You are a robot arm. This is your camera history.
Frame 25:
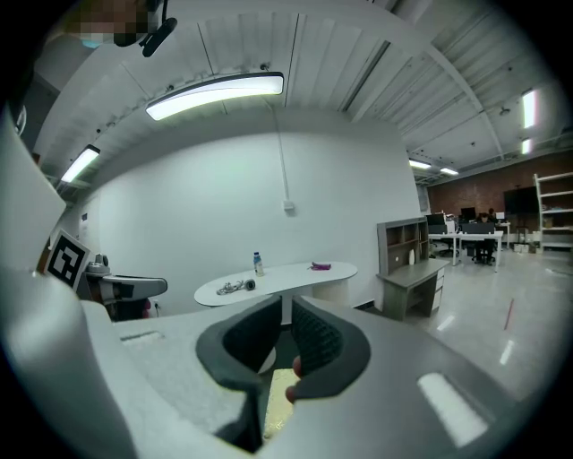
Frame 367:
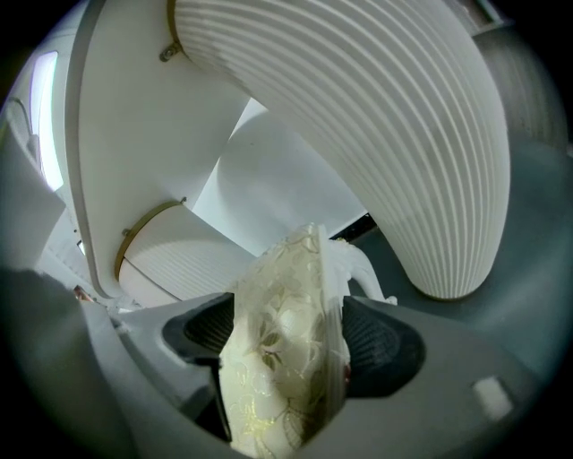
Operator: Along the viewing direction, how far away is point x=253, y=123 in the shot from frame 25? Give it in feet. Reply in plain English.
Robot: Close to 4.4 ft.
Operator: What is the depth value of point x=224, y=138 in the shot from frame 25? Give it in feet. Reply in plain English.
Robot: Its depth is about 4.3 ft.
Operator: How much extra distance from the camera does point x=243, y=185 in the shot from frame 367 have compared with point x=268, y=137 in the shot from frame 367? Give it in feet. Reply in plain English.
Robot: About 0.4 ft.
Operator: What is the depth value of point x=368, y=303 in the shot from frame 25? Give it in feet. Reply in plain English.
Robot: Depth: 4.8 ft.
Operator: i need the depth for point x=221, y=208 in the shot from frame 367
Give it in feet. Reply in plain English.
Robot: I'd say 2.1 ft.
